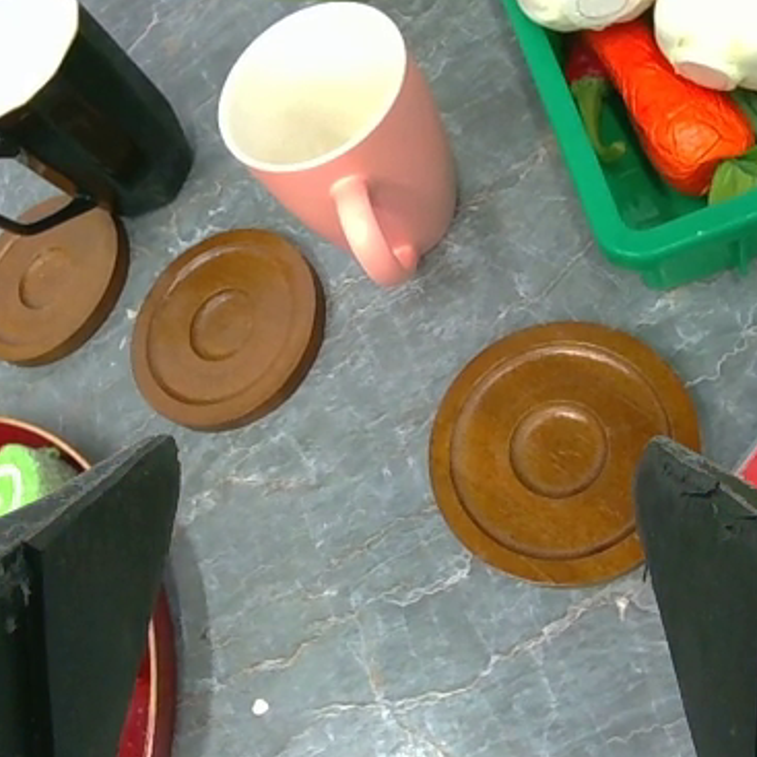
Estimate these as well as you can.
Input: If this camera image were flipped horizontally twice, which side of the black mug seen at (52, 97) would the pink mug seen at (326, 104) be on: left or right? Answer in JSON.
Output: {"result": "right"}
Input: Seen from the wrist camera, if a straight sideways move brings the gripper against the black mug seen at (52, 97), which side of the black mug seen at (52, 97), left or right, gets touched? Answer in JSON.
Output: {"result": "right"}
